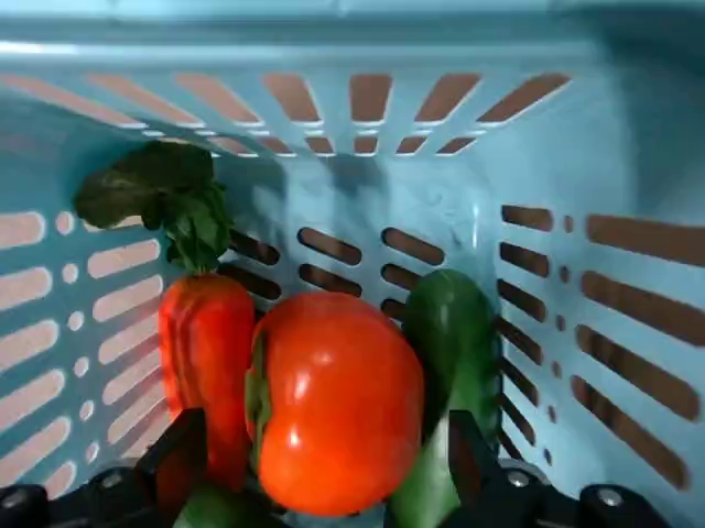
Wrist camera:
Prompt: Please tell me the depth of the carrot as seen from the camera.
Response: 0.179 meters.

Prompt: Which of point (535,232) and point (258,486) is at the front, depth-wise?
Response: Point (535,232).

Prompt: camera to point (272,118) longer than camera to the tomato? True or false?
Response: False.

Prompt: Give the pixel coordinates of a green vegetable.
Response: (449,386)

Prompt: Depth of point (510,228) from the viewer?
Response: 0.178 meters.

